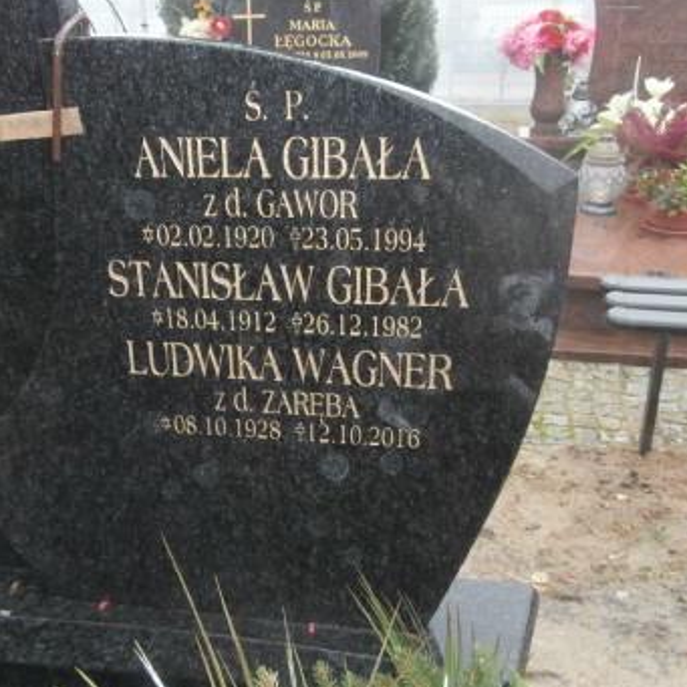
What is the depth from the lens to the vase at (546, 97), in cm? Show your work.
Edges: (550, 56), (547, 139)
True span across the line of sight ≈ 39.3 cm
Span in the image = √((550 − 547)² + (139 − 56)²) = 83 px
Focal length ≈ 890 px
Distance from the camera = focal length × true span / span in the image = 890 × 39.3 / 83 = 421.4 cm
